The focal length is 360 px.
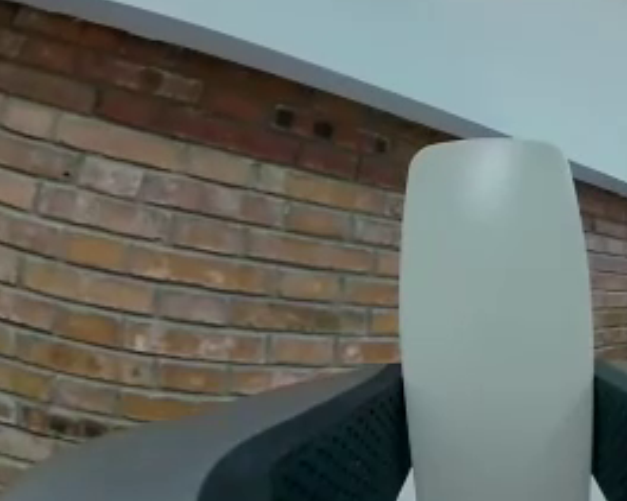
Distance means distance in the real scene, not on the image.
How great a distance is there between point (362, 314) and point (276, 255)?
19.1cm

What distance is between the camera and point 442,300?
0.081 metres

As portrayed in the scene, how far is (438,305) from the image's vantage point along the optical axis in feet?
0.269

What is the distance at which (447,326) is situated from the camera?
8.0cm

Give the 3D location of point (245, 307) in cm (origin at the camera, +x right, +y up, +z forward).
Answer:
(-11.6, -9.6, 66.3)

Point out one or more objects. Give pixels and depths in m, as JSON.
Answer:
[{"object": "handset", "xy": [490, 395], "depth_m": 0.074}]

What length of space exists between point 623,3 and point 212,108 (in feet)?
4.099

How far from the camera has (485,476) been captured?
73mm

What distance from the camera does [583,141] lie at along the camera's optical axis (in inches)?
25.24

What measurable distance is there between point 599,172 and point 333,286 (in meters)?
0.680

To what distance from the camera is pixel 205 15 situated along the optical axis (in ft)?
1.648

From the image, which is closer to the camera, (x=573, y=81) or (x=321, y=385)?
(x=321, y=385)

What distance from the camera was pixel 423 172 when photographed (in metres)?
0.088

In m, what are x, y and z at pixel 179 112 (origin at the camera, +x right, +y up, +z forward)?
(-0.242, 0.223, 0.636)

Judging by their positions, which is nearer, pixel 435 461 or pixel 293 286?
pixel 435 461

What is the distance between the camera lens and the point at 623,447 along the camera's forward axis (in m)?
0.055

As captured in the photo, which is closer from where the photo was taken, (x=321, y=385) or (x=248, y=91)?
(x=321, y=385)

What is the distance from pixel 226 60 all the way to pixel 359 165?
1.027 feet
